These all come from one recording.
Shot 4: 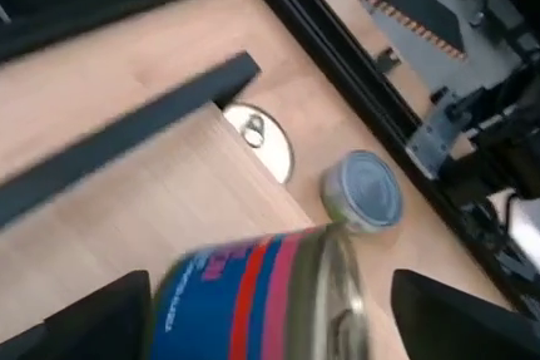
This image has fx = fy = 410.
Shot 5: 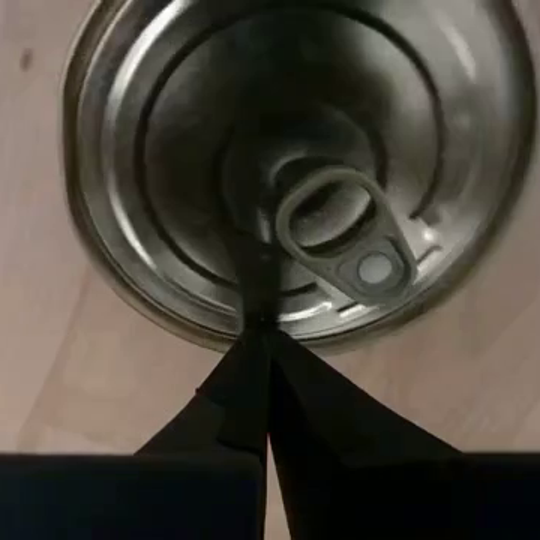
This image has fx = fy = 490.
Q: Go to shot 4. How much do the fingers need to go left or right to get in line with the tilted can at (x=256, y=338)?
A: 0.4 cm to the left.
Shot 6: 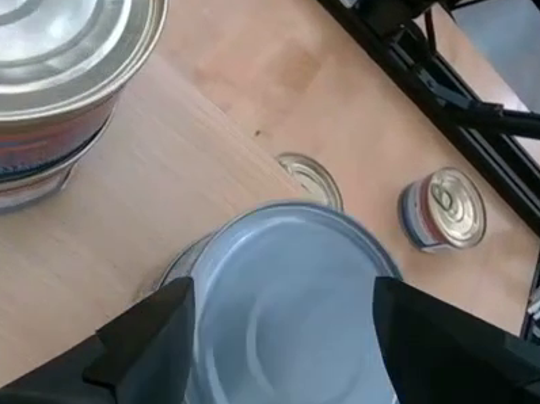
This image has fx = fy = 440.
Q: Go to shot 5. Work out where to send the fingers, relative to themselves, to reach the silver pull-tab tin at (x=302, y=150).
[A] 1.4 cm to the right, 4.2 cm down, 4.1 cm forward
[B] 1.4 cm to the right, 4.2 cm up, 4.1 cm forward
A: B
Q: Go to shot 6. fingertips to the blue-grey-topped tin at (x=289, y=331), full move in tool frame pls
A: 0.4 cm to the right, 1.6 cm down, 1.1 cm forward.
